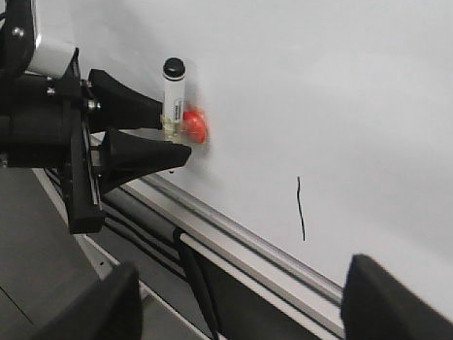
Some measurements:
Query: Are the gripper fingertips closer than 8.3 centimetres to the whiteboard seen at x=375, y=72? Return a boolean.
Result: False
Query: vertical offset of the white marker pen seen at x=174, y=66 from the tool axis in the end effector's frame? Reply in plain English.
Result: The gripper's vertical error to the white marker pen seen at x=174, y=66, expressed in its own frame, is 2.1 centimetres up.
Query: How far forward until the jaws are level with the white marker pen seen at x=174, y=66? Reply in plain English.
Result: Only counting the approach direction, the white marker pen seen at x=174, y=66 is forward of the fingertip plane by 21.8 centimetres.
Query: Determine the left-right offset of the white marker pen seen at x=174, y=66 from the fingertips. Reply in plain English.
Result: The sideways correction needed to align the end effector with the white marker pen seen at x=174, y=66 is 4.5 centimetres left.
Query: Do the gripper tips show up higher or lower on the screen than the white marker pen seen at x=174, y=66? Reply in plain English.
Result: The gripper tips are lower in the photo.
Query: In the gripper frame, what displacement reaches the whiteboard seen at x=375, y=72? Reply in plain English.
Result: In the end effector's own frame, reaching the whiteboard seen at x=375, y=72 takes a move of 6.4 centimetres right, 3.1 centimetres up and 13.2 centimetres forward.
